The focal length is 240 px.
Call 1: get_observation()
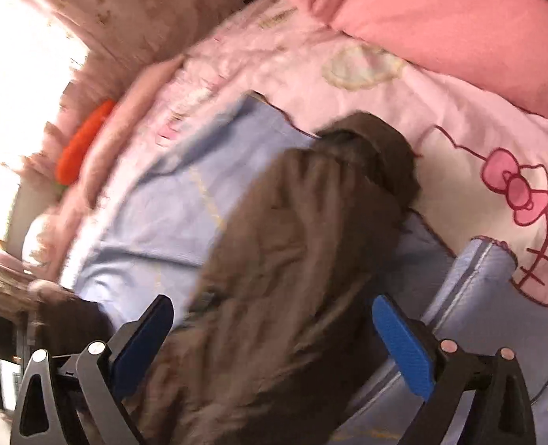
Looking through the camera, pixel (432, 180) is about 16.5 cm away.
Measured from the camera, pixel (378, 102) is 22.2 cm away.
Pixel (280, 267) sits 15.2 cm from the camera.
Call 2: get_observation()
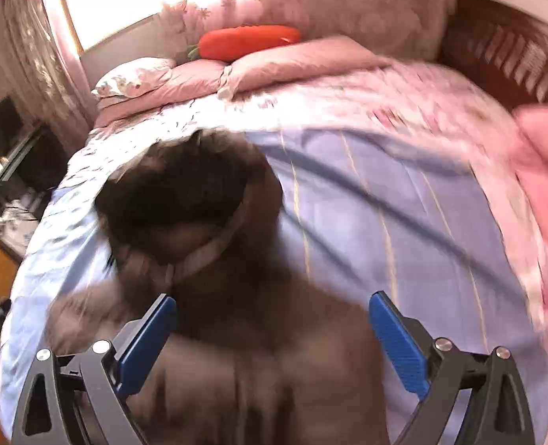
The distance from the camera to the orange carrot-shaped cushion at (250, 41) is 91.8 cm.
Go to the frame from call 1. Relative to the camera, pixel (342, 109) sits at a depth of 24.5 cm.
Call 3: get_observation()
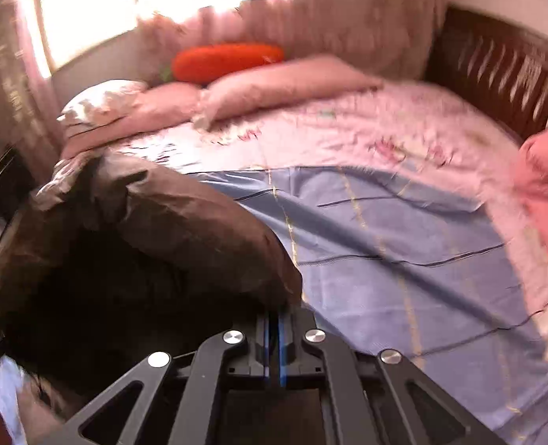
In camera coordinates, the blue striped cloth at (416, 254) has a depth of 34.3 cm.
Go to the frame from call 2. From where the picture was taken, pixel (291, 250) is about 39.5 cm away.
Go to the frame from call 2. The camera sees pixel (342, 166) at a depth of 49.2 cm.
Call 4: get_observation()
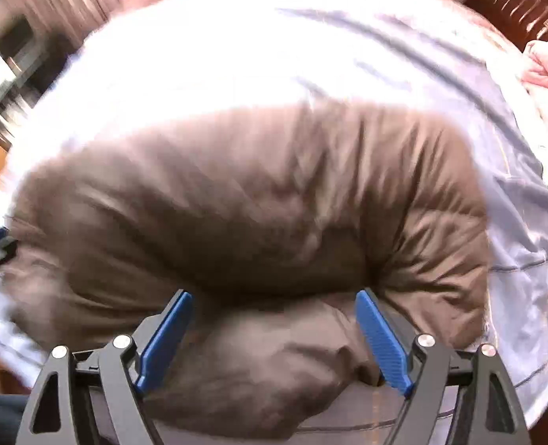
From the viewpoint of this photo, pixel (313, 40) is 35.6 cm away.
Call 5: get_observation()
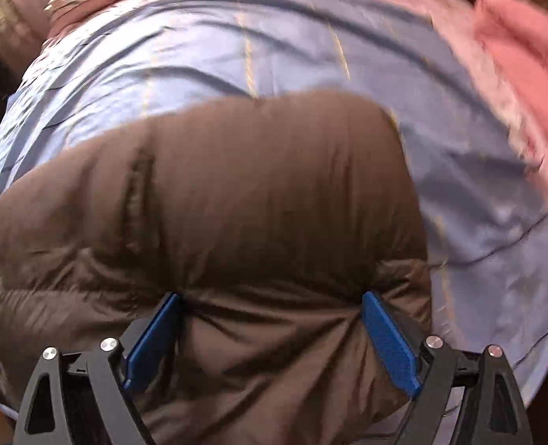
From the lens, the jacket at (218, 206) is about 9.9 cm away.
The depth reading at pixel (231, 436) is 7.8 cm.
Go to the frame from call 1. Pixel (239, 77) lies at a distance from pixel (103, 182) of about 73.3 cm.
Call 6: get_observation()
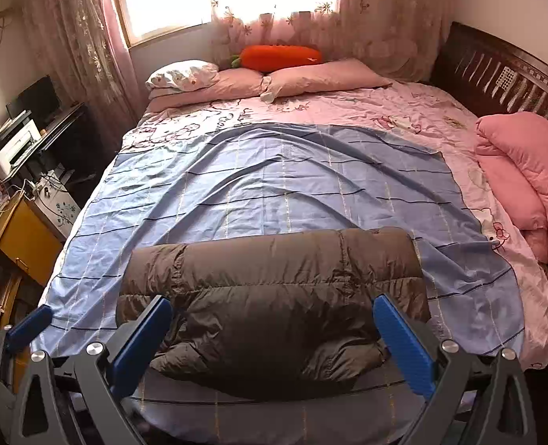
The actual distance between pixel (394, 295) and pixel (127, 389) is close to 37.7 cm.
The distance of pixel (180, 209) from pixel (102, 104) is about 145.3 cm.
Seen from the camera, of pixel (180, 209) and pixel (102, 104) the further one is pixel (102, 104).
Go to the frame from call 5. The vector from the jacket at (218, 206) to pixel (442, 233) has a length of 22.3 cm.
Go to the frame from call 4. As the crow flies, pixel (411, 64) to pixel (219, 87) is 34.3 cm.
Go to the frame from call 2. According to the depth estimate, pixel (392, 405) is 21.3 cm from the camera.
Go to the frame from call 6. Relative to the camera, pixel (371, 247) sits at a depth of 39.8 cm.
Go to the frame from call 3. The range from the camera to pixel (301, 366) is 7.4 cm.
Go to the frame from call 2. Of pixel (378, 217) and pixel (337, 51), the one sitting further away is pixel (337, 51).
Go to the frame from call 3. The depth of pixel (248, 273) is 10.2 cm.
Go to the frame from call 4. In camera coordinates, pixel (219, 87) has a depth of 31.8 cm.
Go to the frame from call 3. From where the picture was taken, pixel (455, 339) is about 24.3 cm away.
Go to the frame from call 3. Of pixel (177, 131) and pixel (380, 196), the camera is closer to pixel (380, 196).
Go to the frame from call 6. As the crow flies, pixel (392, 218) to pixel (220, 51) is 146.6 cm.
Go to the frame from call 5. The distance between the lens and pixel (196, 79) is 28.3 cm.
